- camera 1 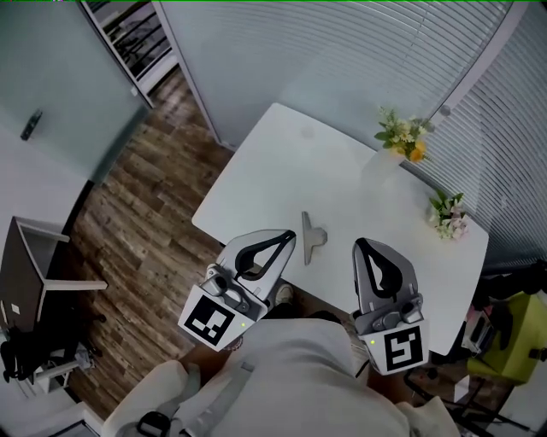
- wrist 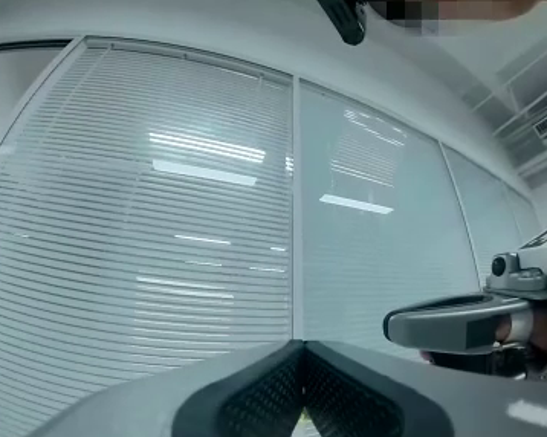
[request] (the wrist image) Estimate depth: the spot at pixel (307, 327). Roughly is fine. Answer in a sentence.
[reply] The distance from the camera to the spot at pixel (307, 327) is 25 in.
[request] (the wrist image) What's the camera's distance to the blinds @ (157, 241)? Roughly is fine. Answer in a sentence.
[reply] The scene depth at the blinds @ (157, 241) is 25 in.
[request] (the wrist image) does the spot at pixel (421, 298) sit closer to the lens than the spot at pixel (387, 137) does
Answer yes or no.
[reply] yes
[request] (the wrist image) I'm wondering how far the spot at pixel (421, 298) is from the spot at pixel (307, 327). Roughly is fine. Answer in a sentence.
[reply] The spot at pixel (421, 298) lies at a distance from the spot at pixel (307, 327) of about 20 in.
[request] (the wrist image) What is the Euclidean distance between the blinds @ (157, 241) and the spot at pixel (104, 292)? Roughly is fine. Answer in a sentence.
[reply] From the blinds @ (157, 241) to the spot at pixel (104, 292) it is 8 in.
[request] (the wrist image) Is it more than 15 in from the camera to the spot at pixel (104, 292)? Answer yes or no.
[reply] yes
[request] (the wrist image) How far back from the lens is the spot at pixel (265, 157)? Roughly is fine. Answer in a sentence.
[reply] Relative to the camera, the spot at pixel (265, 157) sits at a depth of 33 in.
